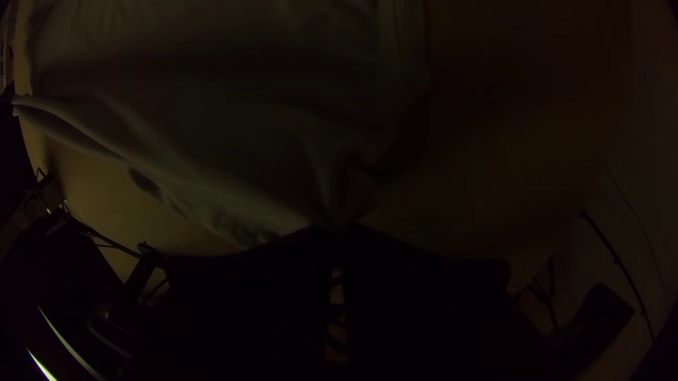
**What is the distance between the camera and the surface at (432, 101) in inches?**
~5.9 inches.

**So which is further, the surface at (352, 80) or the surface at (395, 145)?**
The surface at (395, 145).

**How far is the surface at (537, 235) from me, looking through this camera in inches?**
~8.6 inches.

